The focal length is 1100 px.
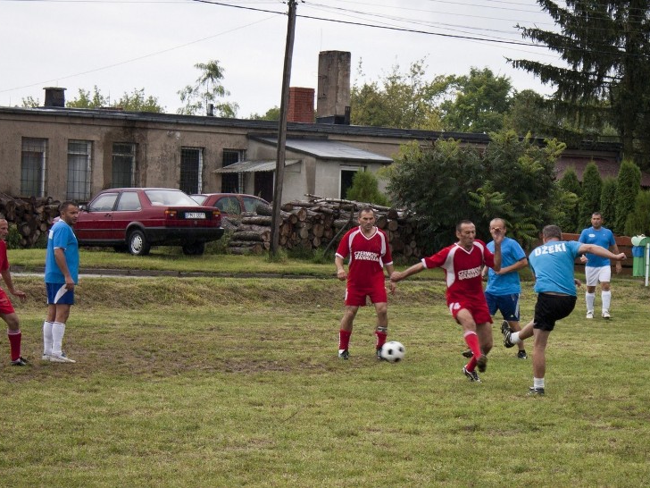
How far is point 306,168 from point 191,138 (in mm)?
4477

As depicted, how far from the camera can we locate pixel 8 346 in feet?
48.1

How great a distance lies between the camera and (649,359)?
14.9m

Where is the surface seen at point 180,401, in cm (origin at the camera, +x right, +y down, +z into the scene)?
(-142, 155, 1083)

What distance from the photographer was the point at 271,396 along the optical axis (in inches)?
444

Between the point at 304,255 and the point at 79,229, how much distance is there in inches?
247

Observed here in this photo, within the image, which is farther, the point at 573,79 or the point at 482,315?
the point at 573,79

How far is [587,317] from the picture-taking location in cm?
2201

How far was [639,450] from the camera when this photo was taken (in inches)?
346

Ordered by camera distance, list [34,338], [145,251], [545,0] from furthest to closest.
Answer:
[545,0] > [145,251] > [34,338]

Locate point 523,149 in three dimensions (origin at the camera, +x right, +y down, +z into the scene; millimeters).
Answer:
(5644, -2677, 31331)

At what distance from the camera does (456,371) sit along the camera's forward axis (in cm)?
1333

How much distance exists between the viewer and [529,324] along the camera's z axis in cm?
1248

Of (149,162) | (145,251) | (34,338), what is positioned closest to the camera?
(34,338)

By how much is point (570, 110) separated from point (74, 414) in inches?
1620

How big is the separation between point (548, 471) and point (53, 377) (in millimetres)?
6260

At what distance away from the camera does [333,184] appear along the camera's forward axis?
126 feet

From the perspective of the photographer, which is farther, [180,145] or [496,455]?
[180,145]

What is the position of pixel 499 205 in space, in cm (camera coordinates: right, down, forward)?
(473, -105, 2987)

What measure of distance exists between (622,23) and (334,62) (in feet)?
40.4

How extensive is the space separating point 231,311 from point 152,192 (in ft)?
26.8

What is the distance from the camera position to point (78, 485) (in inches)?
295

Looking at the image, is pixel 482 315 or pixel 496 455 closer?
pixel 496 455
